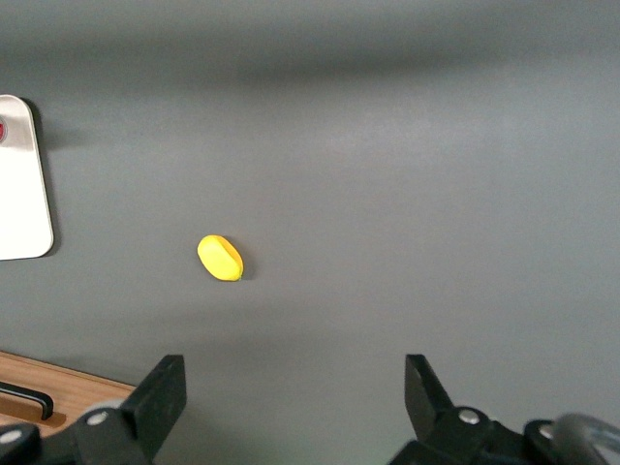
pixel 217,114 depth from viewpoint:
0.578 m.
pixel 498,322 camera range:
0.620 m.
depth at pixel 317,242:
0.603 m.
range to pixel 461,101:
0.567 m.
